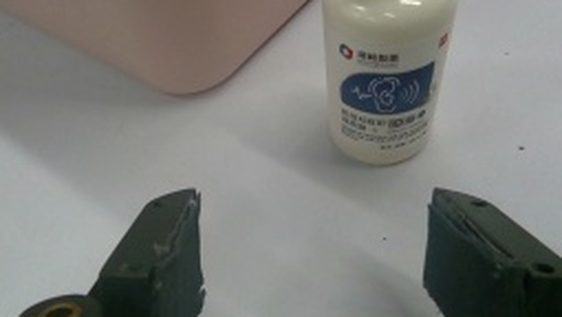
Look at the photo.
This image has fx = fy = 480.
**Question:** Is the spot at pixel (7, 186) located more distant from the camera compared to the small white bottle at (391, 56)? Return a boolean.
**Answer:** true

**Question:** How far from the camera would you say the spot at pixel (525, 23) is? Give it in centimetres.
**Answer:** 17.4 centimetres

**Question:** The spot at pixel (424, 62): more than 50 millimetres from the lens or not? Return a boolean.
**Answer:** true

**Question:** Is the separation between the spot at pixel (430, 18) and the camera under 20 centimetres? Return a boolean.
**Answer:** true

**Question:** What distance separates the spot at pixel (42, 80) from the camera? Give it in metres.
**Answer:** 0.188 metres

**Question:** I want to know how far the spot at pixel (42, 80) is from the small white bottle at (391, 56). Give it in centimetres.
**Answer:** 14.1 centimetres

